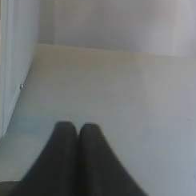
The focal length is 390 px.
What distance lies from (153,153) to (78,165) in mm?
383

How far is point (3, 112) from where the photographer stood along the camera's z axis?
41.9 centimetres

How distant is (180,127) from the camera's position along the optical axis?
1.725 ft

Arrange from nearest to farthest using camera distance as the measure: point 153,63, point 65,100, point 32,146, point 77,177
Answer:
point 77,177
point 32,146
point 65,100
point 153,63

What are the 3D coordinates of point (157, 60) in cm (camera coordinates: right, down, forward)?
(10.8, -6.8, 71.4)

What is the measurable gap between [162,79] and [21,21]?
11.01 inches

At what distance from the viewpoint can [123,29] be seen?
79.6cm

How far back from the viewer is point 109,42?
31.86 inches

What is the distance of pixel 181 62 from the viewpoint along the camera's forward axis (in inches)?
28.15

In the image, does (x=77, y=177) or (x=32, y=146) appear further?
(x=32, y=146)

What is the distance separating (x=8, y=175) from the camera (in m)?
0.411

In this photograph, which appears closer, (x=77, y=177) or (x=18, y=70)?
(x=77, y=177)

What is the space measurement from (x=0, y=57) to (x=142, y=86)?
0.299 metres

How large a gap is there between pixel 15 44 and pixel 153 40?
0.431 m

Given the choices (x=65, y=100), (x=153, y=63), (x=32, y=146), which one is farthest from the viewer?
(x=153, y=63)

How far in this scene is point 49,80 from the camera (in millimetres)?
601

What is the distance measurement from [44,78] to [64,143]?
20.08 inches

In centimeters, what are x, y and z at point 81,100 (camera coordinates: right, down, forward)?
(-2.4, 0.3, 55.9)

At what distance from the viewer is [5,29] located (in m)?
0.366

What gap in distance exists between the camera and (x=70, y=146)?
101mm

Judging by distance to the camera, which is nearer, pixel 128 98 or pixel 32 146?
pixel 32 146

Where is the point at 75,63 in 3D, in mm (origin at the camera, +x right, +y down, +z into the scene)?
(-38, -58, 663)

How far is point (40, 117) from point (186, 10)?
423mm
